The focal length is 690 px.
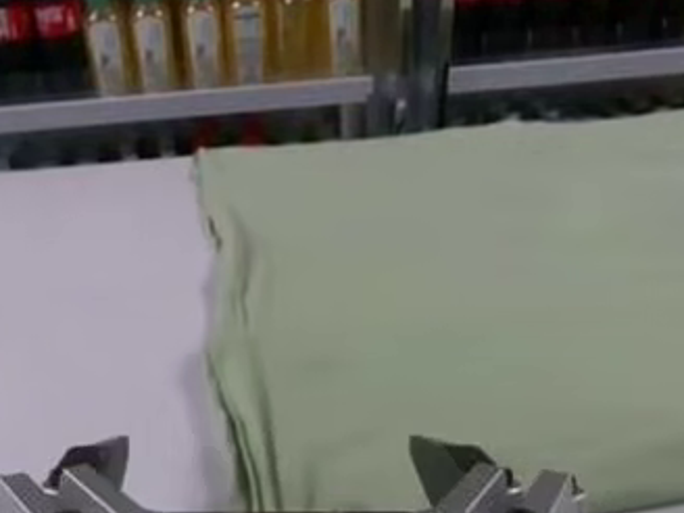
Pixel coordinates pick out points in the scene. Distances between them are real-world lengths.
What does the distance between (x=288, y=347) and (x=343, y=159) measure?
25.8 cm

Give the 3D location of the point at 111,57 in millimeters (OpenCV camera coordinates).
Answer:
(-350, -303, 1008)

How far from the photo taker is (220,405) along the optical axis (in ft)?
0.968

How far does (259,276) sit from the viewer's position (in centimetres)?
39.0

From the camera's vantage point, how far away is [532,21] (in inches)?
45.16

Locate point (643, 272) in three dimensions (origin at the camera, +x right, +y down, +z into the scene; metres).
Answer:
(0.165, 0.009, 0.410)

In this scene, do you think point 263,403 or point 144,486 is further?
point 263,403

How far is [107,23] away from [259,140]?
348mm

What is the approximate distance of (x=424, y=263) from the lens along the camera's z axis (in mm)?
409

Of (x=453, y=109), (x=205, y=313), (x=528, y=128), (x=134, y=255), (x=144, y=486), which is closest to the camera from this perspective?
(x=144, y=486)

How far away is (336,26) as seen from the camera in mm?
1068

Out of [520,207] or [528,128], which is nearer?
[520,207]

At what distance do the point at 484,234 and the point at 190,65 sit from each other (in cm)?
73.6

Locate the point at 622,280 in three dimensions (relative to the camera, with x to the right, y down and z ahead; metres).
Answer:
(0.150, 0.014, 0.400)

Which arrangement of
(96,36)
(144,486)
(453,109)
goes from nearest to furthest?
1. (144,486)
2. (96,36)
3. (453,109)

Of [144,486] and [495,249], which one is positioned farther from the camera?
[495,249]

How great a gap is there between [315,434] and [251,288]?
119 millimetres

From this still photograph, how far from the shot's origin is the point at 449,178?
20.55 inches

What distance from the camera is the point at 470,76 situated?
112.3 cm

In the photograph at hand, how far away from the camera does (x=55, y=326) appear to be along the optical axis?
1.127 ft

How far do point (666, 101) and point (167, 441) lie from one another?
1.436m

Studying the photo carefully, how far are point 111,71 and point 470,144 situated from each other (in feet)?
2.167

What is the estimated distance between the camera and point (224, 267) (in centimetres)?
39.1
